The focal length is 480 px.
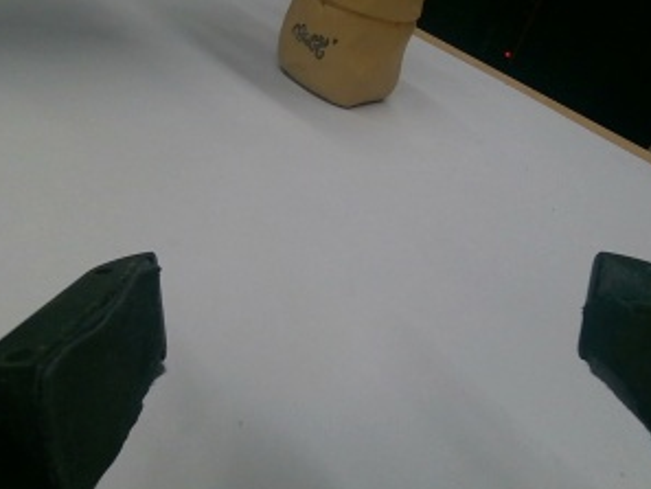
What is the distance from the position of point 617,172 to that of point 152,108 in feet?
1.03

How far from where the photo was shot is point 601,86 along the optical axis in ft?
5.05

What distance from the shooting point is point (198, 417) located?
13.4cm

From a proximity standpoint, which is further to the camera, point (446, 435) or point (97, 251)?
point (97, 251)

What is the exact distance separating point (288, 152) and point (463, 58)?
34.7 cm

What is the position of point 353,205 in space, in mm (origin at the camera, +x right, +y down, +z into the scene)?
(14, -19, 230)

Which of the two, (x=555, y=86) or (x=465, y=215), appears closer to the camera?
(x=465, y=215)

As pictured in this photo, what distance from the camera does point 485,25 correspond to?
1687mm

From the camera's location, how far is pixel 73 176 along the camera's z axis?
7.80 inches

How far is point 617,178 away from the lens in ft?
1.08

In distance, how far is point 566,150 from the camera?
13.65 inches

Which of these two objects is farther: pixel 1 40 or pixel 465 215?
pixel 1 40

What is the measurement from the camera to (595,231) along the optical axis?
0.27 meters

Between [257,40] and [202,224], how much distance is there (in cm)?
22.9

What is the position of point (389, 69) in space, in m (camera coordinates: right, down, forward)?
(0.041, -0.113, 0.306)

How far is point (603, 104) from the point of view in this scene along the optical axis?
1538 millimetres

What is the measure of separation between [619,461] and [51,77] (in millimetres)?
306

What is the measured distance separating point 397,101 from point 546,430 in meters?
0.25

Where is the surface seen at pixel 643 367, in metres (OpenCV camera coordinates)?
(0.051, 0.020, 0.075)

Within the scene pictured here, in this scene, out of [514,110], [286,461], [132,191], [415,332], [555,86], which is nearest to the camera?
[286,461]

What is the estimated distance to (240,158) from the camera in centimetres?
23.7

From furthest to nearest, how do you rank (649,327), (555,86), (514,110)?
(555,86) → (514,110) → (649,327)

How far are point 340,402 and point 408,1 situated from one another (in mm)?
234
